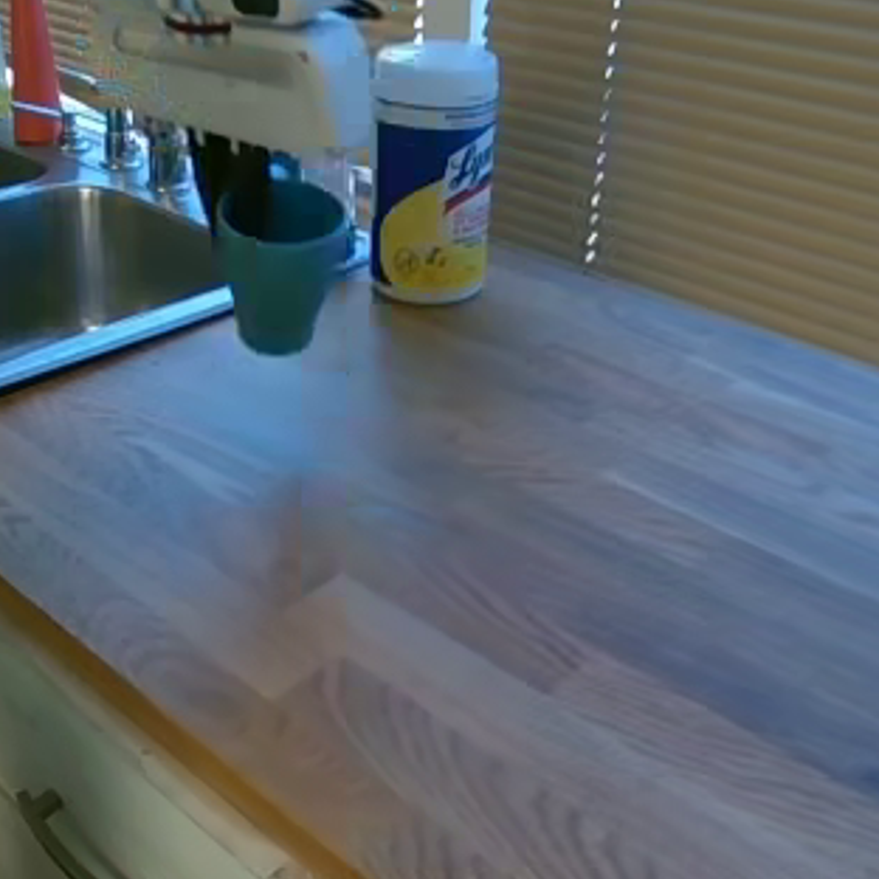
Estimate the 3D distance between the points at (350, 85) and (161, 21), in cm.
13.4
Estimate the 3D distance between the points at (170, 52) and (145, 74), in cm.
2.8
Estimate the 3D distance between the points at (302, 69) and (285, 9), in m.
0.037
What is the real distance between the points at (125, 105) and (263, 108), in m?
0.122
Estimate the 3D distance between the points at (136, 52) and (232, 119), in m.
0.084
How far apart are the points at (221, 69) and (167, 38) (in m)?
0.044
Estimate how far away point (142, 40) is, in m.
0.679
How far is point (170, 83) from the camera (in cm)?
67.8
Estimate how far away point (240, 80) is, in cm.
64.2
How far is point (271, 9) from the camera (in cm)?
58.4
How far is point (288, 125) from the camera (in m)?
0.636
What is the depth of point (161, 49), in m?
0.672
